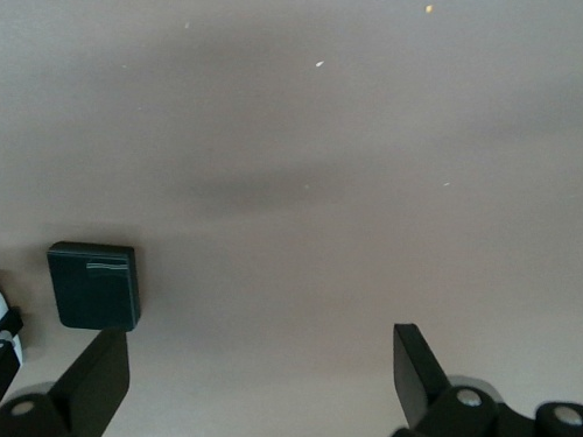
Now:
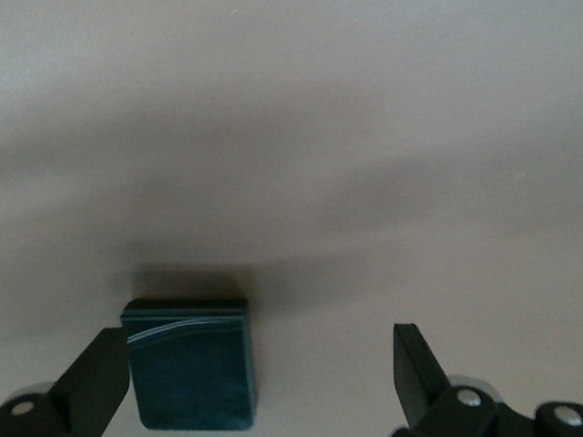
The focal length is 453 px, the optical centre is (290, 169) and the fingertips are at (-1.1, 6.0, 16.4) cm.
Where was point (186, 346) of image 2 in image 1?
[92, 277]
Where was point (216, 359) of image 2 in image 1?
[110, 285]
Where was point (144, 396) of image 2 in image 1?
[63, 305]
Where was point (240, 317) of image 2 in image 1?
[126, 259]
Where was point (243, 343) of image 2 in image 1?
[127, 276]
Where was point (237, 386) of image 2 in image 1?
[124, 303]
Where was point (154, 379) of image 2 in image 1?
[70, 295]
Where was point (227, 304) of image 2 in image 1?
[119, 250]
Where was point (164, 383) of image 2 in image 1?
[77, 298]
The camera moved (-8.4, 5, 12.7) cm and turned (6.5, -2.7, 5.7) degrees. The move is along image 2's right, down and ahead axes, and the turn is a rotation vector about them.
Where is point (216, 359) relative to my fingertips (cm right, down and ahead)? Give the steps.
Same point in image 1: (110, 285)
Lens distortion: small
With the camera's turn undone = (110, 285) rotated by (-6.5, 2.7, -5.7) degrees = (143, 356)
Parallax in x = 143 - 216 = -73 px
Pixels from centre = 143 - 290 = -147 px
Depth = (focal length * move right - pixels from centre * move ahead) / parallax = (453 * (-8.4) - (-147) * 12.7) / (-73) = (-3805.2 - (-1866.9)) / (-73) = -1938.3 / (-73) = 26.6 cm
Right of the camera ≈ -4.4 cm
Down from the camera ≈ 11.3 cm
Offset = (right, down, depth) - fingertips = (-4.4, 11.3, 26.6) - (-1.1, 6.0, 16.4) = (-3.3, 5.3, 10.2) cm
Would closing now pinch that exact spot? no
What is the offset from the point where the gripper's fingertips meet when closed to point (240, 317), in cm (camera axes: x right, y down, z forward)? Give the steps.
Same point in image 1: (126, 259)
Lens distortion: small
With the camera's turn undone = (126, 259) rotated by (-6.5, 2.7, -5.7) degrees = (157, 327)
Parallax in x = 157 - 240 = -83 px
Pixels from centre = 157 - 290 = -133 px
Depth = (focal length * move right - pixels from centre * move ahead) / parallax = (453 * (-8.4) - (-133) * 12.7) / (-83) = (-3805.2 - (-1689.1)) / (-83) = -2116.1 / (-83) = 25.5 cm
Right of the camera = (x - centre x) * depth / focal length = (240 - 290) * 25.5 / 453 = -2.8 cm
Down from the camera = (y - centre y) * depth / focal length = (317 - 169) * 25.5 / 453 = 8.3 cm
Offset = (right, down, depth) - fingertips = (-2.8, 8.3, 25.5) - (-1.1, 6.0, 16.4) = (-1.7, 2.3, 9.1) cm
Would closing now pinch that exact spot? no
